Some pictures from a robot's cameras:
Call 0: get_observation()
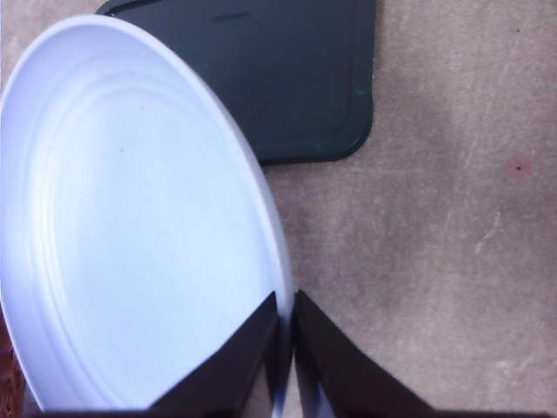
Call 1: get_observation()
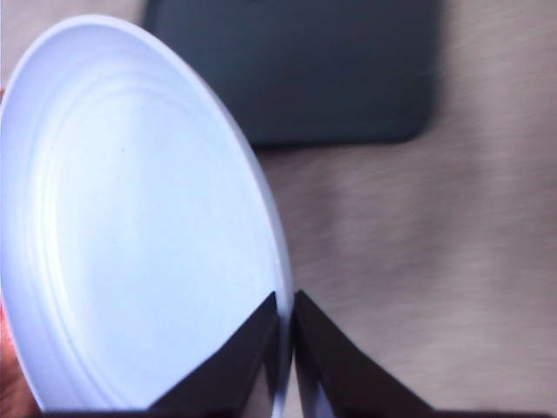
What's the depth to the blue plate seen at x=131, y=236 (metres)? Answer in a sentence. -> Seen from the camera, the blue plate seen at x=131, y=236 lies at a depth of 0.184m.
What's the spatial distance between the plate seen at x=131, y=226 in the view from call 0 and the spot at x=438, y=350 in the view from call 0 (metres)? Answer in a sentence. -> distance from the plate seen at x=131, y=226 in the view from call 0 to the spot at x=438, y=350 in the view from call 0 is roughly 0.160m
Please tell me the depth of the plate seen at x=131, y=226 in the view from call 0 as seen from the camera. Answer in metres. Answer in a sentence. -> Judging by eye, the plate seen at x=131, y=226 in the view from call 0 is 0.183m from the camera.
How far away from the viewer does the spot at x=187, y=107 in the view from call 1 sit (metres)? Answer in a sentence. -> The camera is separated from the spot at x=187, y=107 in the view from call 1 by 0.137m.
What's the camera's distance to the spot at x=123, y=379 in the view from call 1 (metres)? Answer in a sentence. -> The spot at x=123, y=379 in the view from call 1 sits 0.194m from the camera.
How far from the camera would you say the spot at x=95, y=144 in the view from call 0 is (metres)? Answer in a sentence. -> The spot at x=95, y=144 in the view from call 0 sits 0.184m from the camera.
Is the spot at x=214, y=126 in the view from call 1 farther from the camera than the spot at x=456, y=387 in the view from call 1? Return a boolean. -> False
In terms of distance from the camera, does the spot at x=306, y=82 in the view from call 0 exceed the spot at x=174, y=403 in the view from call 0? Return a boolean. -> True
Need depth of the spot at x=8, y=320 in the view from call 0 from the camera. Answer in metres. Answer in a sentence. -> The picture puts the spot at x=8, y=320 in the view from call 0 at a depth of 0.209m.
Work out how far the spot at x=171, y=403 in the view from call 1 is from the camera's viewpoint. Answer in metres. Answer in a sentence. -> Judging by eye, the spot at x=171, y=403 in the view from call 1 is 0.066m from the camera.
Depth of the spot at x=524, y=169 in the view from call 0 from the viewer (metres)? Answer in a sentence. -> The camera sees the spot at x=524, y=169 in the view from call 0 at a depth of 0.197m.
